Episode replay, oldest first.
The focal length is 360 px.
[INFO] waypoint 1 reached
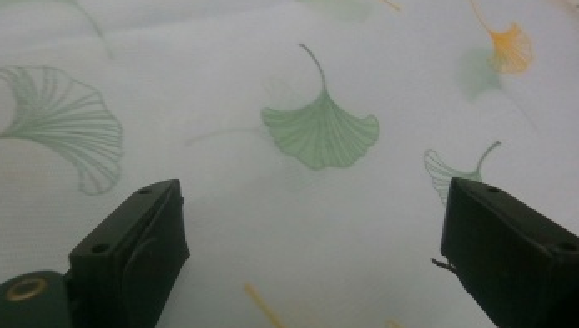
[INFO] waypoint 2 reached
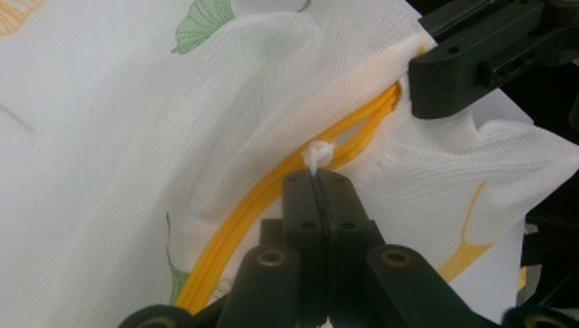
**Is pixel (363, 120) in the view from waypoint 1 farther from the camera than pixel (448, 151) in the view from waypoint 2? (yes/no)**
Yes

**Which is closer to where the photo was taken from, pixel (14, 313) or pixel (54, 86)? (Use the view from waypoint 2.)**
Pixel (14, 313)

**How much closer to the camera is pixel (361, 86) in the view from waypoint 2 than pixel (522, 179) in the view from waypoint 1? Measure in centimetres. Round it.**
10 centimetres

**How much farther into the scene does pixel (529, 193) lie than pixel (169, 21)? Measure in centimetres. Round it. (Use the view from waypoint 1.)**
3 centimetres

